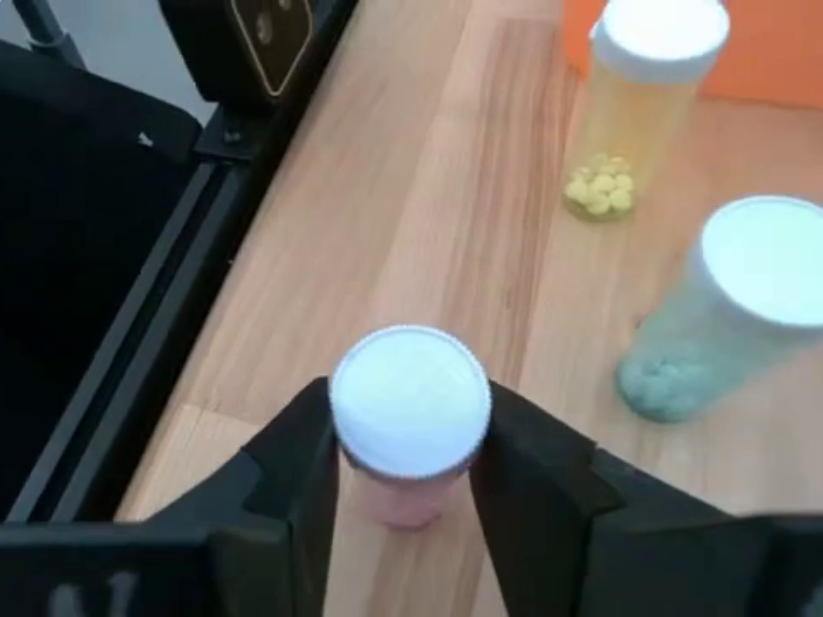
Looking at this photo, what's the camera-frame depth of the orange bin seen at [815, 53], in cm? From where the picture was taken, the orange bin seen at [815, 53] is about 16.2 centimetres away.
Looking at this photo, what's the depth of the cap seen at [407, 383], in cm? From where the picture was taken, the cap seen at [407, 383] is about 8.9 centimetres away.
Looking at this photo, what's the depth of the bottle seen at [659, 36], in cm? From where the picture was taken, the bottle seen at [659, 36] is about 11.9 centimetres away.
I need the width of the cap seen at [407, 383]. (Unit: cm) The real width of the cap seen at [407, 383] is roughly 2.5 centimetres.
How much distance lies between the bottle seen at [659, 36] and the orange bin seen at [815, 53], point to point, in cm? The direct distance between the bottle seen at [659, 36] and the orange bin seen at [815, 53] works out to 8.3 centimetres.
